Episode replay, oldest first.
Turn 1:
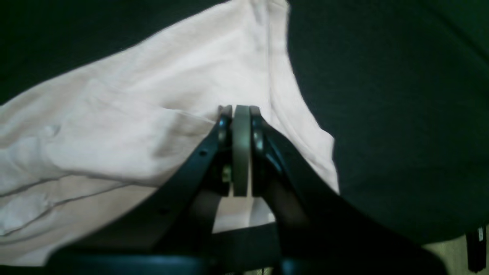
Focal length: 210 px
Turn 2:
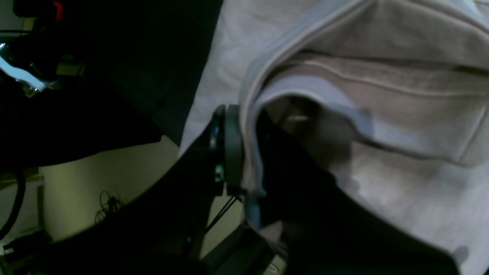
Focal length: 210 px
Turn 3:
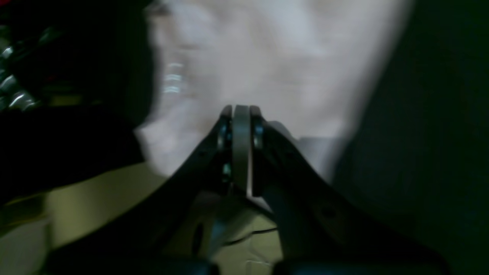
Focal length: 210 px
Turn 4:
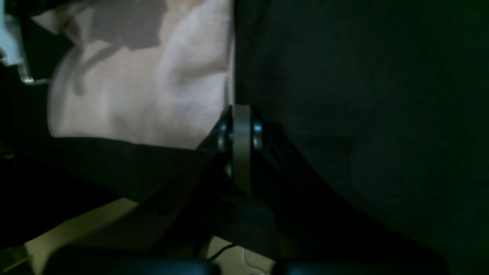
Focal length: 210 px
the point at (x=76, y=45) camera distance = 23.3 cm.
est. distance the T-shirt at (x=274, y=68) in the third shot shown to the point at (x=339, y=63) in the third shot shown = 5.7 cm.
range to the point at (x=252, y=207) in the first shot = 18.8 cm.
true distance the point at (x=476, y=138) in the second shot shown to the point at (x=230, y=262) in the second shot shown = 22.9 cm.
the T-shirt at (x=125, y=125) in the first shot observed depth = 21.4 cm.
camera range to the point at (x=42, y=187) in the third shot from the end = 266.9 cm.
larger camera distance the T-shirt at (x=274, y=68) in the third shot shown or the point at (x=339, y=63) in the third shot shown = The T-shirt at (x=274, y=68) in the third shot shown.
